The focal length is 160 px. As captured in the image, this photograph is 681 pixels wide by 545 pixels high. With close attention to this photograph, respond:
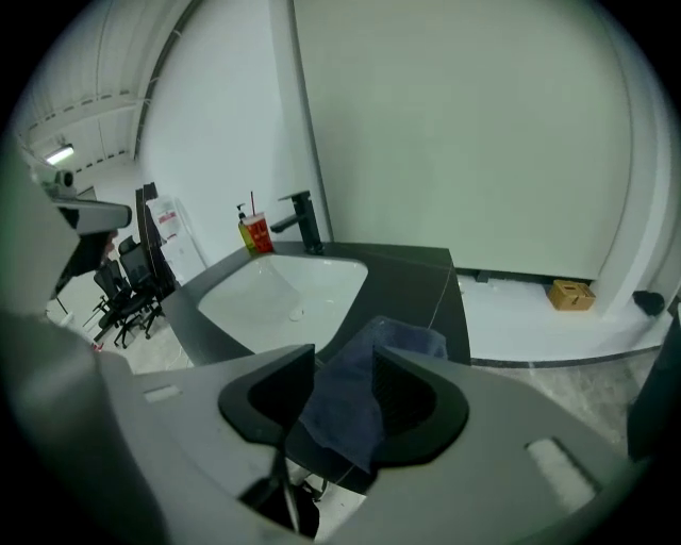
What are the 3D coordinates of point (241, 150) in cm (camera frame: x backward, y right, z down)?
(-55.4, -47.7, -54.2)

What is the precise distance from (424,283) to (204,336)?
42.8 centimetres

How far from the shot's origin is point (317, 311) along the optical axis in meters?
0.44

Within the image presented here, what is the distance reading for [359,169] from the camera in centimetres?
56.7

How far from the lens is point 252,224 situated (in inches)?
19.23

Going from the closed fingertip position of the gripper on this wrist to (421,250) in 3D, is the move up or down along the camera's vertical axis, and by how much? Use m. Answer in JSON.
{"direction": "up", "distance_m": 0.100}

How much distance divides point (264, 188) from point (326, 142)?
0.33m

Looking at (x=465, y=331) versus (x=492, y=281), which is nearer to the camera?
(x=465, y=331)

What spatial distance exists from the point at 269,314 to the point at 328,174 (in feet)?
1.93

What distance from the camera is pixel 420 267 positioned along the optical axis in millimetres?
328

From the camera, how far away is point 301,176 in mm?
563

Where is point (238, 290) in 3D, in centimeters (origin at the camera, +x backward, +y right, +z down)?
(-44.0, -33.0, 6.6)

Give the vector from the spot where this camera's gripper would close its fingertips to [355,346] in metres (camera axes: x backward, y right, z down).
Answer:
(-0.090, 0.021, 0.048)

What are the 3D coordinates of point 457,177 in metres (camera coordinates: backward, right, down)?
(-0.445, 0.389, -0.320)

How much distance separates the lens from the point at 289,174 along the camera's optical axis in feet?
1.78

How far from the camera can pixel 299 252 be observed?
1.622 ft

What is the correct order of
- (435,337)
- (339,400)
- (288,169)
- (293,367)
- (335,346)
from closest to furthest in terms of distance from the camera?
1. (293,367)
2. (339,400)
3. (435,337)
4. (335,346)
5. (288,169)

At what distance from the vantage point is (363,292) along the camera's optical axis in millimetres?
296

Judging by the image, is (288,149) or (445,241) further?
(445,241)

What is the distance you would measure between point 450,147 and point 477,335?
69.7 cm

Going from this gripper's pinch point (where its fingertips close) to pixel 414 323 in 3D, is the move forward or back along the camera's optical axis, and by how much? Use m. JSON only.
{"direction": "forward", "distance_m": 0.111}

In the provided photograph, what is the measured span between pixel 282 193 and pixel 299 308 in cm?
47.1

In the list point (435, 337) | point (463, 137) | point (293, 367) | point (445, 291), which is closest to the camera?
point (293, 367)

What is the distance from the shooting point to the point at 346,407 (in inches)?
5.34

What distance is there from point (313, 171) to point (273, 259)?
0.41 metres

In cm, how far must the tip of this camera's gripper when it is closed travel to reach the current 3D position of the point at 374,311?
15.5

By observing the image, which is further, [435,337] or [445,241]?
[445,241]
